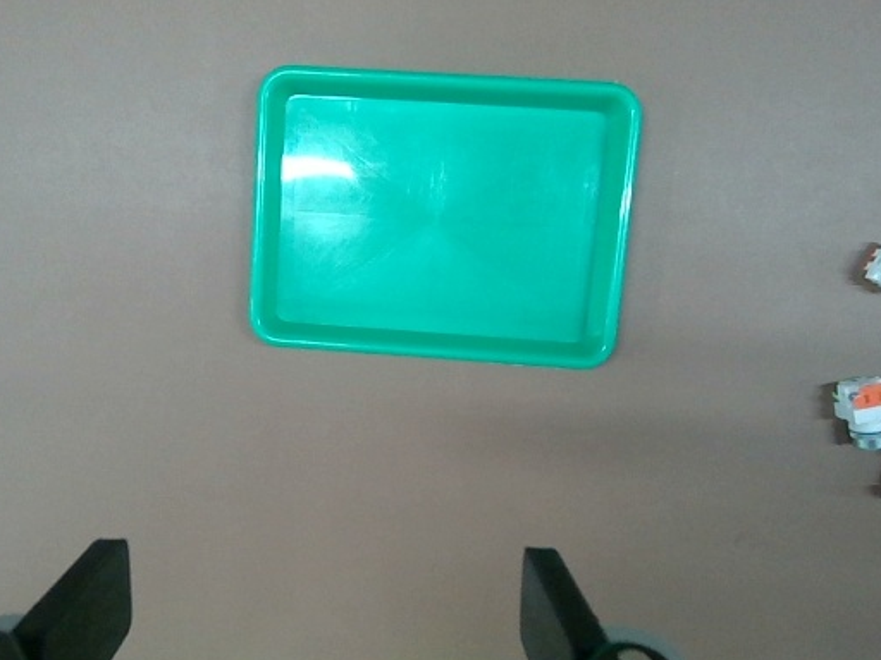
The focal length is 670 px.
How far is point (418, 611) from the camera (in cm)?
68.1
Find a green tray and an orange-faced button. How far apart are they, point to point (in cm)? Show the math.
Green tray: at (448, 215), depth ≈ 62.0 cm
Orange-faced button: at (864, 411), depth ≈ 59.9 cm
Offset across the image ≈ 41.7 cm
Depth offset = 62.0 − 59.9 = 2.1 cm
Total distance = √(offset across the image² + depth offset²) = √(41.7² + 2.1²) = 41.8 cm
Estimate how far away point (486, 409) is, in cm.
64.6
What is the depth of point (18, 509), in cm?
68.9
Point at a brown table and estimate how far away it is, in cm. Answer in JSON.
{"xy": [35, 260], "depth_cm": 64.9}
